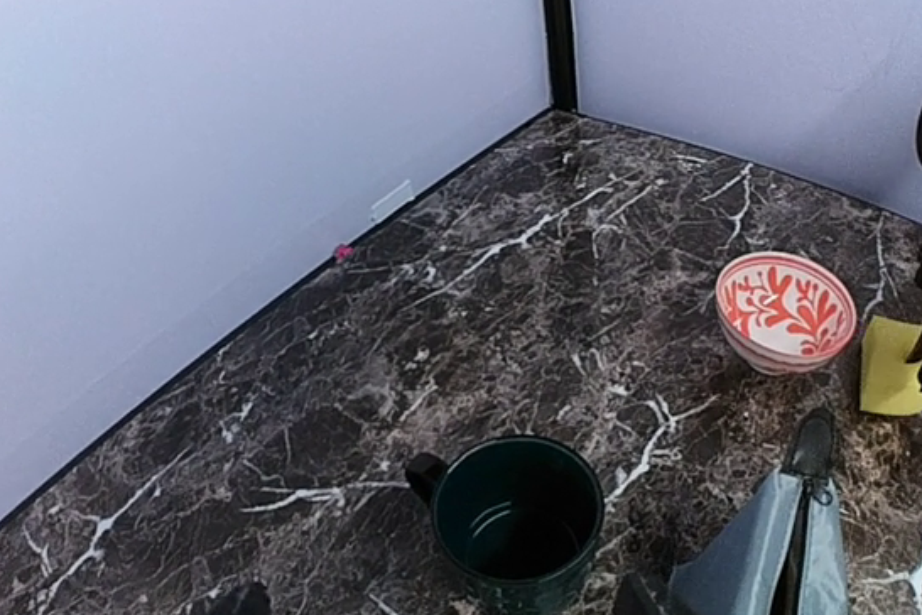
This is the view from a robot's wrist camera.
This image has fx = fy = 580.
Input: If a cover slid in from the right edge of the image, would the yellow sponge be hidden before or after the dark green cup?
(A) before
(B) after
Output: A
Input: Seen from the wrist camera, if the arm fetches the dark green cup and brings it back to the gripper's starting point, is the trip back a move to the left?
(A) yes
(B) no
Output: A
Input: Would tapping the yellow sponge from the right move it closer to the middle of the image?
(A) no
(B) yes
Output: B
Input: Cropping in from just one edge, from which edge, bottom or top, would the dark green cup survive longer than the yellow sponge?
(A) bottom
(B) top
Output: B
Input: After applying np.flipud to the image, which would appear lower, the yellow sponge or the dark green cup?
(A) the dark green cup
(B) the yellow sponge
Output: B
